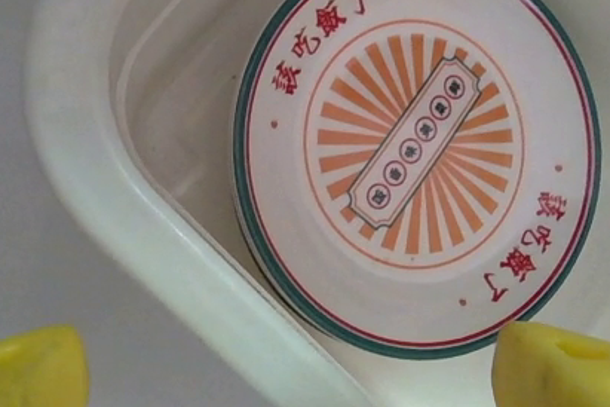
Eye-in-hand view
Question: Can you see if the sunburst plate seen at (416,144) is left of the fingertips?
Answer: no

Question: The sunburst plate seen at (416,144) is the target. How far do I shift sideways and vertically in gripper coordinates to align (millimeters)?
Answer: To line the gripper up with the sunburst plate seen at (416,144) in its own frame, it should move 60 millimeters right and 47 millimeters down.

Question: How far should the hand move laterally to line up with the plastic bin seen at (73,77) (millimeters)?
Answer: 37 millimeters left to line up with the plastic bin seen at (73,77).

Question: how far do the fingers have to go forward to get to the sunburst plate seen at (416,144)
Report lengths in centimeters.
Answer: 17 centimeters forward.

